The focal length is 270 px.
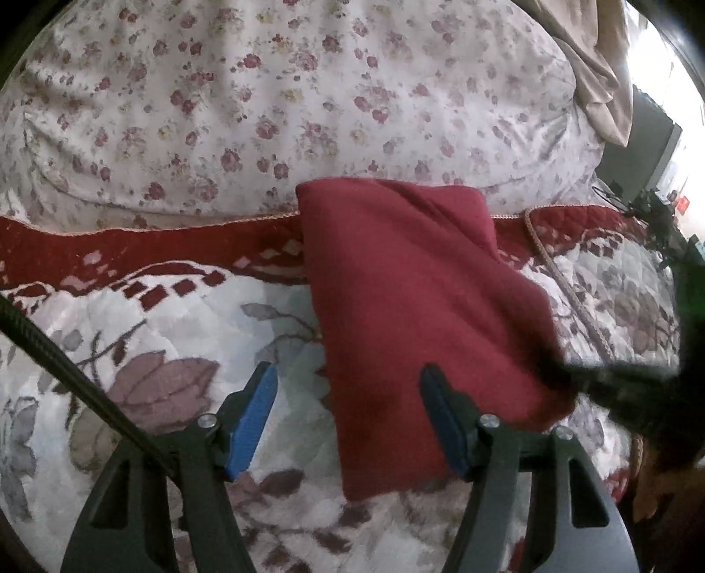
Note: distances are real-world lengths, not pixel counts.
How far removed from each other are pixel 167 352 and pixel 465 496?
9.04 inches

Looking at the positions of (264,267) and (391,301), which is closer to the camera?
(391,301)

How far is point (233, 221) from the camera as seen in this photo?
1.053ft

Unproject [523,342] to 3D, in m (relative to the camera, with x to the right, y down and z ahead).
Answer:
(0.119, 0.032, 0.156)

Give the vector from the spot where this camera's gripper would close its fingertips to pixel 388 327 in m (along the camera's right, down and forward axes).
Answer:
(0.023, -0.017, 0.022)

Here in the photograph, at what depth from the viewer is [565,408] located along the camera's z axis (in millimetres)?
124

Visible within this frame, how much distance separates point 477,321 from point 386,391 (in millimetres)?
79

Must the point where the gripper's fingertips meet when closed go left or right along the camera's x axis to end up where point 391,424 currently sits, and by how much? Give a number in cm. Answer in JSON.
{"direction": "right", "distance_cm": 2.2}

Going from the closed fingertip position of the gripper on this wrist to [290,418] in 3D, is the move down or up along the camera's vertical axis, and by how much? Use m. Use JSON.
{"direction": "down", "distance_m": 0.042}

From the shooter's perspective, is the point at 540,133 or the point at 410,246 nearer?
the point at 410,246

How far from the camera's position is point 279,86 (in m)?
0.26

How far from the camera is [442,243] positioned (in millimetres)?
195

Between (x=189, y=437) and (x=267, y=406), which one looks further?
(x=267, y=406)

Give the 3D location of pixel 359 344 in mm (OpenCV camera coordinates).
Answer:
(6, 27, 150)

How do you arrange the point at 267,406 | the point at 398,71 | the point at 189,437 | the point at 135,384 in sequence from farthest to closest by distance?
the point at 398,71, the point at 135,384, the point at 267,406, the point at 189,437

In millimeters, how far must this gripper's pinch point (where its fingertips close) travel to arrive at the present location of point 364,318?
36

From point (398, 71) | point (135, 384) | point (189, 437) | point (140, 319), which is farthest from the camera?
point (398, 71)

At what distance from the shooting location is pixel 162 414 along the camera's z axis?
13.3 cm

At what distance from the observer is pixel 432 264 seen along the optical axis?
18.6 cm

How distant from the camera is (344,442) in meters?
0.13

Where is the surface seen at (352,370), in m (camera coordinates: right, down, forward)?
(0.002, 0.041, 0.144)

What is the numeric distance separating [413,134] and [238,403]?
0.38 metres

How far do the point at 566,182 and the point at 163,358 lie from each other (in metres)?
0.76

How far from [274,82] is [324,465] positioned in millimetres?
396

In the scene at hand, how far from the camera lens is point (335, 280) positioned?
17.8 centimetres

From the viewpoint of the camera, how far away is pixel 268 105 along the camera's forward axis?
0.27m

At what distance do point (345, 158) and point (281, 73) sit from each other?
0.492ft
